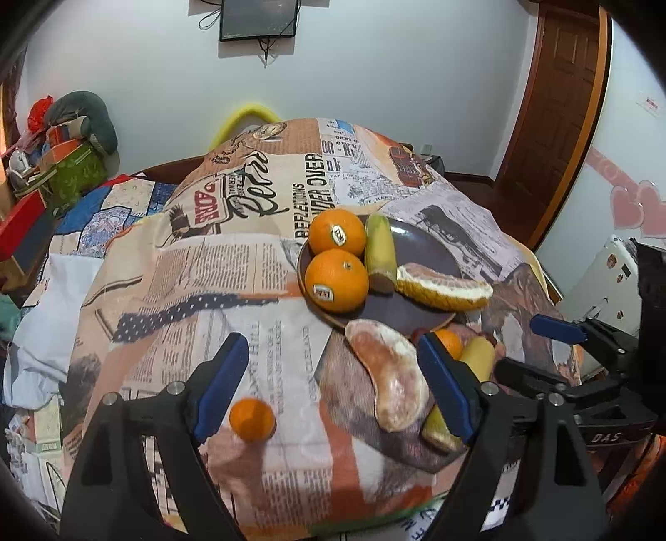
### Work out whether the small tangerine seen at (x=252, y=418) or pixel (x=162, y=283) is the more distant one.
Pixel (x=162, y=283)

### Work out whether pixel (x=423, y=140) or pixel (x=238, y=458) is the more distant one.
Pixel (x=423, y=140)

### Work out whether pixel (x=538, y=378) or pixel (x=499, y=126) is the more distant one.
Pixel (x=499, y=126)

### Depth estimate for pixel (x=336, y=68), please. [cm] Don't use digits.
One hundred fifteen centimetres

### How far is pixel (x=407, y=55) from where the picture was taken? [cm] Don't use digits.
One hundred fifteen centimetres

### Between pixel (x=238, y=458) and the small tangerine seen at (x=252, y=418), how far is it? [cm] Don't use digits.
Four centimetres

### How far are pixel (x=336, y=68) and pixel (x=423, y=140) from each other? [cm] Don't use digits.
Eighty-six centimetres

